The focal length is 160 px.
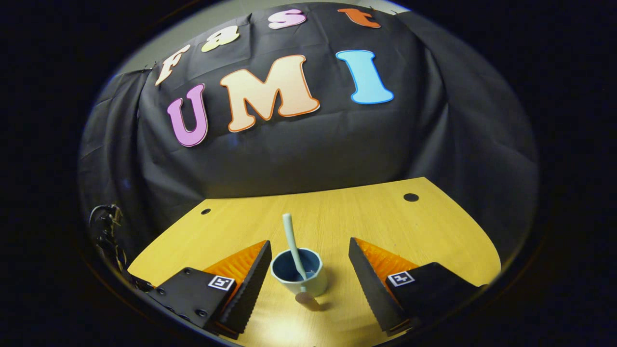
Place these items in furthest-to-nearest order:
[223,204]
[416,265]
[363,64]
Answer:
[223,204] > [363,64] > [416,265]

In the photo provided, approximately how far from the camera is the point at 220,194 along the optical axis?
26.40 inches

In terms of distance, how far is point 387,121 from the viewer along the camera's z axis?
48.7 centimetres

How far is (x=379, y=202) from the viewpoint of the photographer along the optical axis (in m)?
0.45

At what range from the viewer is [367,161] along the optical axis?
0.56m

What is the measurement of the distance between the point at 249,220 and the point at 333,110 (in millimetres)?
518

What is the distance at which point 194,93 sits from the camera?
1.491 feet

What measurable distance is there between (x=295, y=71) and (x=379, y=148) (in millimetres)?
454

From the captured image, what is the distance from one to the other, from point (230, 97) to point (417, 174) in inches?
34.01

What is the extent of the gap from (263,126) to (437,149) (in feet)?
2.41

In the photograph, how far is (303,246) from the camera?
340 millimetres

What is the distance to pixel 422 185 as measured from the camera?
47.6cm

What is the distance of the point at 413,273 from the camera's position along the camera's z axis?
6.2 cm

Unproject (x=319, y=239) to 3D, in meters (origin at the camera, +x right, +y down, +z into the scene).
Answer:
(0.029, 0.170, 0.354)

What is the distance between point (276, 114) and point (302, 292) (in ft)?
1.89

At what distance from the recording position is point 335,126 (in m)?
0.52

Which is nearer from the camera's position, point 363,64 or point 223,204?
point 363,64

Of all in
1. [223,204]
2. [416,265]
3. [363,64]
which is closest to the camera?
[416,265]

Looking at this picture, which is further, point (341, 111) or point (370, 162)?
point (370, 162)

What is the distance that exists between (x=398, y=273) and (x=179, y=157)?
0.90 m

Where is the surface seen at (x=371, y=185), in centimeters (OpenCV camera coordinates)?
(25.0, 3.3, 57.0)

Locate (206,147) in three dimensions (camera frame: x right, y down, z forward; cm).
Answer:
(-44.1, -15.4, 56.8)

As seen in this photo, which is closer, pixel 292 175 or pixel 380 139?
pixel 380 139
